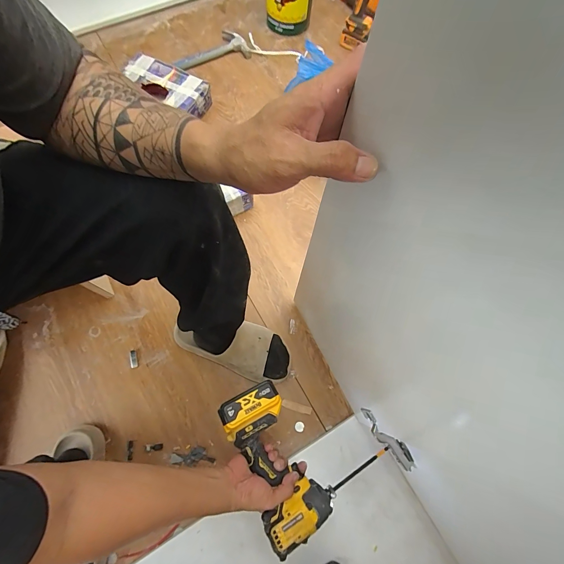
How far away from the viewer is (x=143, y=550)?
0.621m

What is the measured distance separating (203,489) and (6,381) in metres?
0.588

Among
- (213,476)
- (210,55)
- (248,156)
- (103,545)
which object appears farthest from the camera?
(210,55)

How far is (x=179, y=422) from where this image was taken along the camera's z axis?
70.4cm

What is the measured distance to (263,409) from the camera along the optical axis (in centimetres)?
54.3

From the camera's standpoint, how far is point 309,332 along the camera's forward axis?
78.5 cm

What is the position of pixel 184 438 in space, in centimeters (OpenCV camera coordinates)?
(-22.3, 35.9, 69.3)

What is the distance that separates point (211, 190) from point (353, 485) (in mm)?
678

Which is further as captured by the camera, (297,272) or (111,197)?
(297,272)

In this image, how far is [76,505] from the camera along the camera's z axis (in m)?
0.319

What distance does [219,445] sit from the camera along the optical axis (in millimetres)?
688

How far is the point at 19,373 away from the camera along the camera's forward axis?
713mm

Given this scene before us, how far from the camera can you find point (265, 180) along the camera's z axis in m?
0.226

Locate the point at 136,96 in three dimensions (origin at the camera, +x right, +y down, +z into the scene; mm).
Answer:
(-140, -179, 291)

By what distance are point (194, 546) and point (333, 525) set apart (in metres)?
0.286

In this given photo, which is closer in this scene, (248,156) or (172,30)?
(248,156)

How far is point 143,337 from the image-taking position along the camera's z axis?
29.92 inches

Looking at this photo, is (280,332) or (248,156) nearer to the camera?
(248,156)

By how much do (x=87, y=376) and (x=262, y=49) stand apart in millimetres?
1199

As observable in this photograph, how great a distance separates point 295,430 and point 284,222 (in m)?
0.551

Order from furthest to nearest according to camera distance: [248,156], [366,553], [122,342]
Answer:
1. [122,342]
2. [366,553]
3. [248,156]

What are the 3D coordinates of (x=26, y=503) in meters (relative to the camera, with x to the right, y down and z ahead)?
(-0.221, 0.191, 0.262)

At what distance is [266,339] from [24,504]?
493 millimetres
